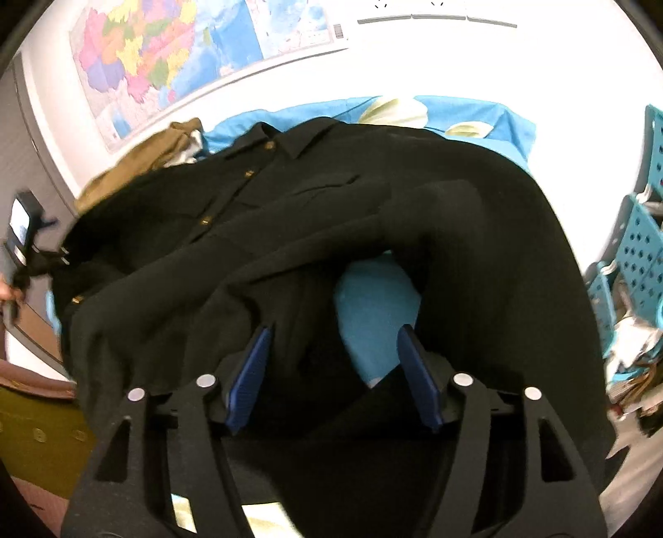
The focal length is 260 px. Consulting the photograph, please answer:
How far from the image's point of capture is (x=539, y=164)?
11.97 inches

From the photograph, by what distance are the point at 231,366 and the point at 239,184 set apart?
0.23 meters

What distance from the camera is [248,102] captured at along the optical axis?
410mm

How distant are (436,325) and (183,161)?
0.50 metres

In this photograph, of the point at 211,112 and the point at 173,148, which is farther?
the point at 211,112

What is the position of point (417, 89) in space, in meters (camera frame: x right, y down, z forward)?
(0.135, -0.283, 0.316)

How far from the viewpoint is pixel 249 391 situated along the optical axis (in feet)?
0.25

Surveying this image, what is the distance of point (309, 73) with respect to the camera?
344 mm

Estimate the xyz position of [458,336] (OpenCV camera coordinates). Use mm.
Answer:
(55, 30, 99)

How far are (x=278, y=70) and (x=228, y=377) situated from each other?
47.8 cm

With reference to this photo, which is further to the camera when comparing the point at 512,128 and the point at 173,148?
the point at 173,148

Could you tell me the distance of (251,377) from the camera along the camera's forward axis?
8.0 cm

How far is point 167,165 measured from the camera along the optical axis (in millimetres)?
371

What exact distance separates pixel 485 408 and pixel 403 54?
434 mm

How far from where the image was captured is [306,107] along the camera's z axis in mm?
387

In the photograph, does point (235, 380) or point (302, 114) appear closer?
point (235, 380)

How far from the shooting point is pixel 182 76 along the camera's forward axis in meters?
0.37
